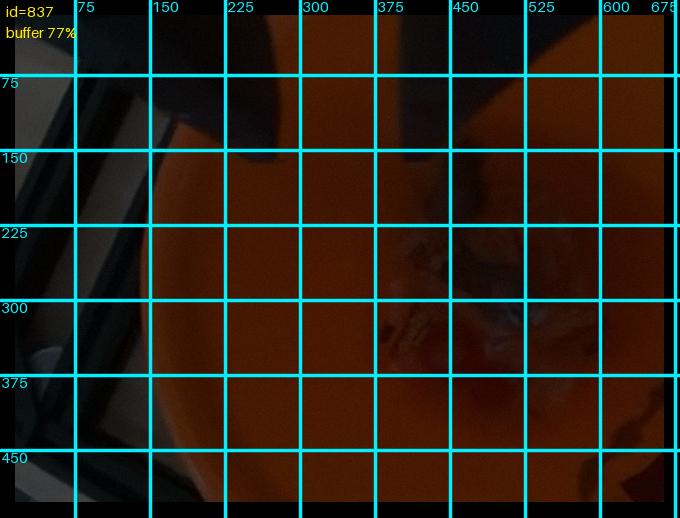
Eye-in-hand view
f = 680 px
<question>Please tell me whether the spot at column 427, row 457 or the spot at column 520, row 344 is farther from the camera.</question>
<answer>The more distant is the spot at column 520, row 344.</answer>
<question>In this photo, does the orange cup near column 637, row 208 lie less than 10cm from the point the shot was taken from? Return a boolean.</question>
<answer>False</answer>
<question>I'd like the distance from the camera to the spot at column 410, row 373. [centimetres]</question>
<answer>Looks like 26.4cm.</answer>
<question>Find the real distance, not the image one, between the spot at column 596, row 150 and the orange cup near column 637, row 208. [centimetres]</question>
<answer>That's roughly 2.6cm.</answer>
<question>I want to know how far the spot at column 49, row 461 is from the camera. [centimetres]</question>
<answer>Close to 30.3cm.</answer>
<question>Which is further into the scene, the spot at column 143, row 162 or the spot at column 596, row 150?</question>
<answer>The spot at column 143, row 162, I'd say.</answer>
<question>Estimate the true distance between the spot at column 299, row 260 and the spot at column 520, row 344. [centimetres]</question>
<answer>Just about 9.9cm.</answer>
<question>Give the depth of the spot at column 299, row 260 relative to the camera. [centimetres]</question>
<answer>21.5cm, roughly.</answer>
